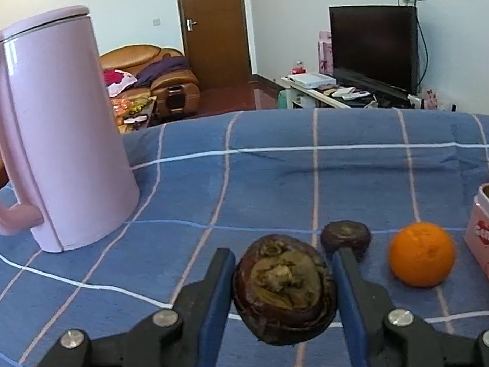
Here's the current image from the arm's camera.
After rotating the image 180 degrees, would the tall pink jug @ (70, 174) be shown higher than the dark fruit @ (285, 287)?
1: no 2: yes
1
Suppose one were moved onto the camera's line of sight to the other, both keeping their distances. Which of the dark fruit @ (285, 287) or the tall pink jug would be blocked?
1: the tall pink jug 2: the dark fruit
1
If you stood behind the lens, would the dark fruit @ (285, 287) be on your right compared to the tall pink jug?
1: no 2: yes
2
With depth measured from the camera, does `depth(the tall pink jug) > depth(the dark fruit @ (285, 287))` hold?
1: no 2: yes
2
Scanning the photo from the right edge inward, does the dark fruit @ (285, 287) show up later than the tall pink jug?
1: no 2: yes
1
